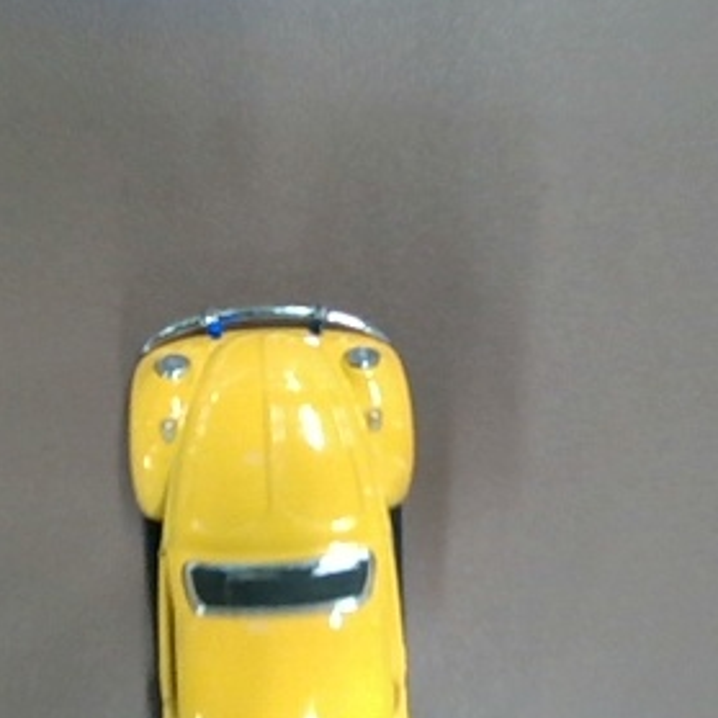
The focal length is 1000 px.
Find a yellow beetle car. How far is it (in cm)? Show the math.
Position in the image: (271, 410)
Opposite edges: (159, 614), (401, 612)
Apparent size = sqrt((401 - 159)^2 + (614 - 612)^2) = 242 px
True size: about 4.0 cm
Depth = focal length * true size / apparent size = 1000 * 4.0 / 242 = 16.5 cm
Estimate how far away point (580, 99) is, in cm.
17.6
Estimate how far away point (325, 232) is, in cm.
17.8
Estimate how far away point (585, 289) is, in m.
0.183
